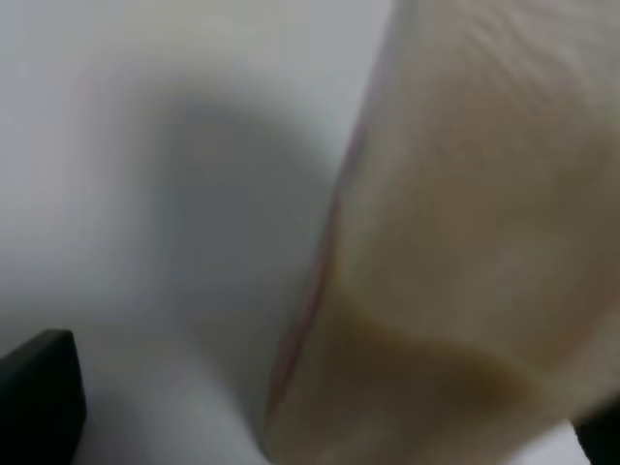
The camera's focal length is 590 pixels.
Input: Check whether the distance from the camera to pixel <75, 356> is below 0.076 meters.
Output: nope
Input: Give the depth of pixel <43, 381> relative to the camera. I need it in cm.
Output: approx. 10.2 centimeters
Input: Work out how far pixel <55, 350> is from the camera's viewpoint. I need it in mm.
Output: approx. 107 millimeters
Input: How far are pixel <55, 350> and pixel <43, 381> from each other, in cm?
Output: approx. 0.6 centimeters
